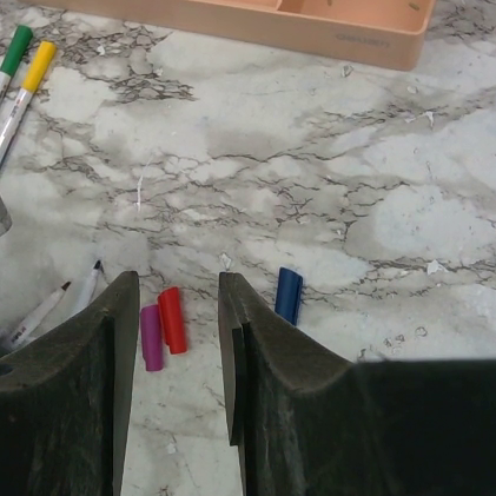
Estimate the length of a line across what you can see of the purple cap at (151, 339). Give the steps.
Real span ≈ 4.0 cm
Edge pixels: (149, 306), (154, 370)
Apparent span = √((154 - 149)² + (370 - 306)²) = 64 px
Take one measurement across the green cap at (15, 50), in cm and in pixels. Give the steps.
Real span ≈ 4.0 cm
Edge pixels: (5, 72), (27, 28)
Apparent span = √((27 - 5)² + (72 - 28)²) = 49 px
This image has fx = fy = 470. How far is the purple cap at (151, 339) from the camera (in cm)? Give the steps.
Distance from the camera = focal length · real span / apparent span = 470 · 4.0 / 64 = 29.4 cm
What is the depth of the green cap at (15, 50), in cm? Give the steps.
Distance from the camera = focal length · real span / apparent span = 470 · 4.0 / 49 = 38.4 cm
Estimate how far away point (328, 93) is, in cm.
29.7
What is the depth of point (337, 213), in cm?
28.3
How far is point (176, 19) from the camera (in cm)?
32.4
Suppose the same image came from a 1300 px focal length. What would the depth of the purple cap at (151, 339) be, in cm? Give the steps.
Distance from the camera = focal length · real span / apparent span = 1300 · 4.0 / 64 = 81.2 cm
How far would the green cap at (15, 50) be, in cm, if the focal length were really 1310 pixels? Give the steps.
Distance from the camera = focal length · real span / apparent span = 1310 · 4.0 / 49 = 106.9 cm
